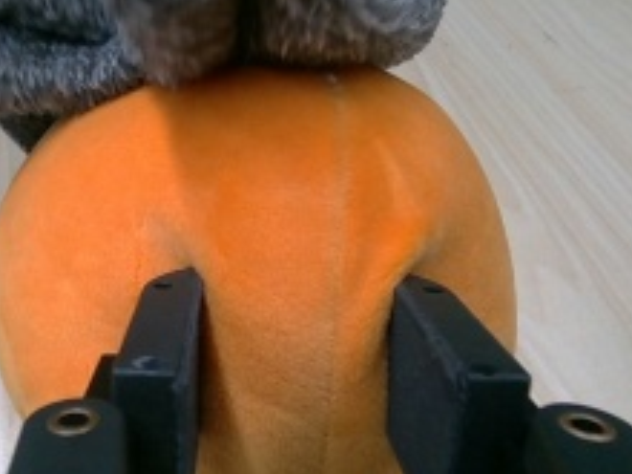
nearer the camera? point <610, 110> or point <374, 12>
Point <374, 12> is closest.
Quick sanity check: the orange plush ball located at <254, 274> more than 20 cm out from the camera?
nope
I'd like the distance from the camera to point <596, 225>. Measure in cm.
Depth: 26.7 cm.
closer to camera: point <179, 282> or point <587, 455>?
Point <587, 455> is in front.
Identify the one closer to the camera: point <538, 242> or point <458, 156>.
Point <458, 156> sits closer.
Distance between the orange plush ball located at <254, 274> and point <458, 156> please
Measure in cm.
About 5.8 cm.
